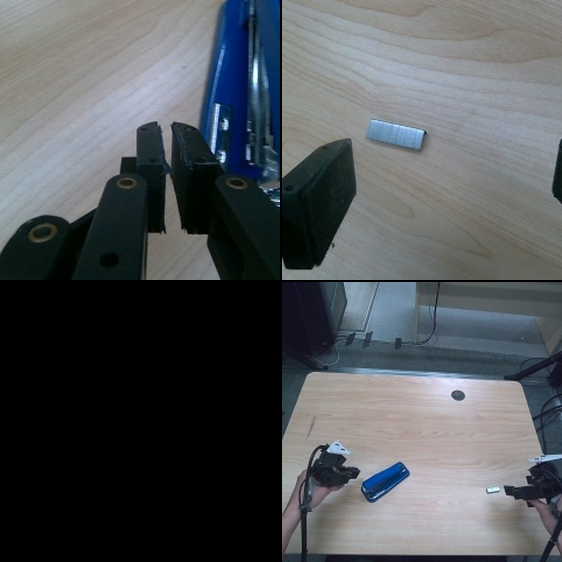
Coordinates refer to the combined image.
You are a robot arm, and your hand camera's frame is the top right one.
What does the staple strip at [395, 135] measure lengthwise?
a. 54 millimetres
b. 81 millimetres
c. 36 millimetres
c
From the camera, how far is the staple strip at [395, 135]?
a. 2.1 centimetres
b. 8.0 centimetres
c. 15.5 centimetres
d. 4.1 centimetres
c
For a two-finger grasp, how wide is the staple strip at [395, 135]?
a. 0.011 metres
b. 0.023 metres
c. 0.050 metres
a
